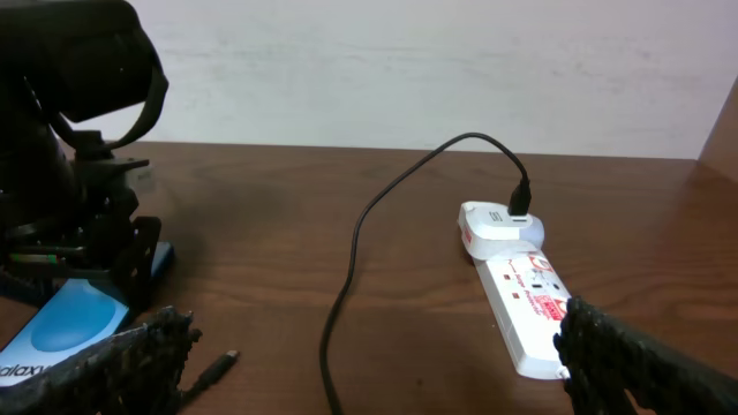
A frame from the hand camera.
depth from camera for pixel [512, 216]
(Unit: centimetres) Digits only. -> 34.9
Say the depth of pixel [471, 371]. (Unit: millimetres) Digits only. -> 274
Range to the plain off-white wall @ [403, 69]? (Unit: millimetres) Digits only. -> 559
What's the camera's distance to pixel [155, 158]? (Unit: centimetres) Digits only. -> 57.7
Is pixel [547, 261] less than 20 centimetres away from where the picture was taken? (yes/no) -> No.
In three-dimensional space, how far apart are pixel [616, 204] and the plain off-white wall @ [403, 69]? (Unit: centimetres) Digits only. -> 34.9
